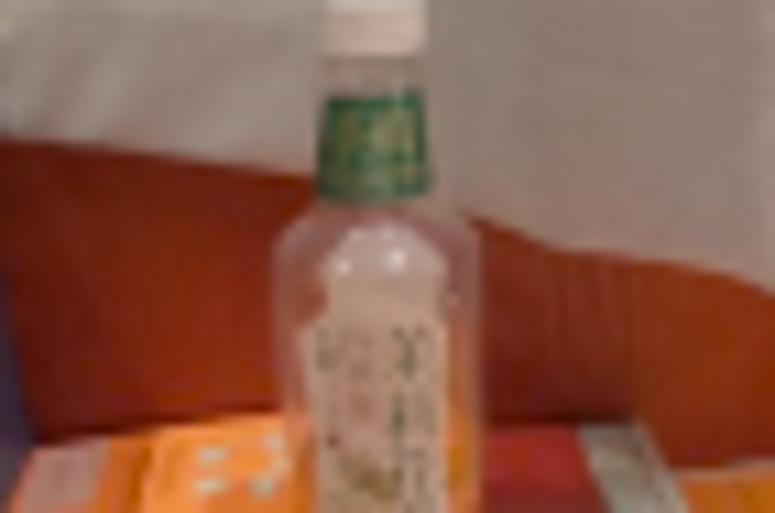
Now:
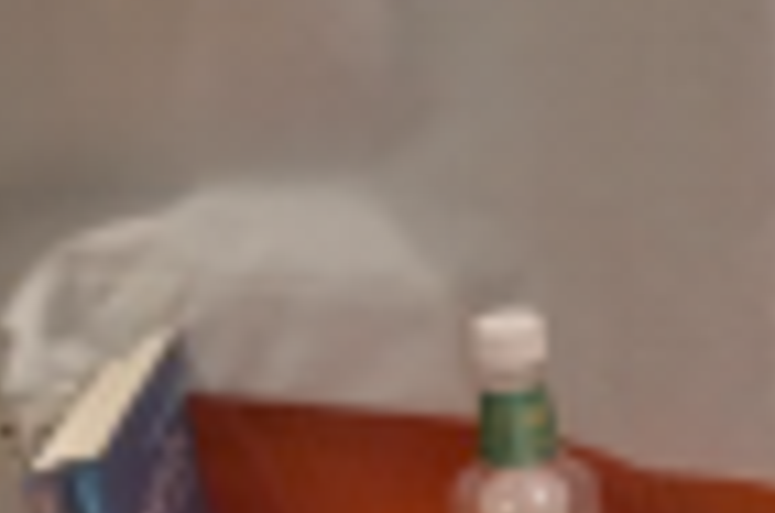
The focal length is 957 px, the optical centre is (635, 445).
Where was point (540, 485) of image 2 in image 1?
[398, 245]
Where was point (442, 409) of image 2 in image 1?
[292, 162]
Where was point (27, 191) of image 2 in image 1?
out of view
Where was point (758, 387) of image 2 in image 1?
[726, 131]
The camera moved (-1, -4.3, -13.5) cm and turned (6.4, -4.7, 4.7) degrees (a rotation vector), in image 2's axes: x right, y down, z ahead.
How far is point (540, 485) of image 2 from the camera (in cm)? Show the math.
Same point in image 1: (398, 245)
Lens distortion: too large to triangulate
Depth ≈ 41.9 cm
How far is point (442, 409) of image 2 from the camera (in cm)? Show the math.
Same point in image 1: (292, 162)
Lens distortion: too large to triangulate
Depth ≈ 52.1 cm
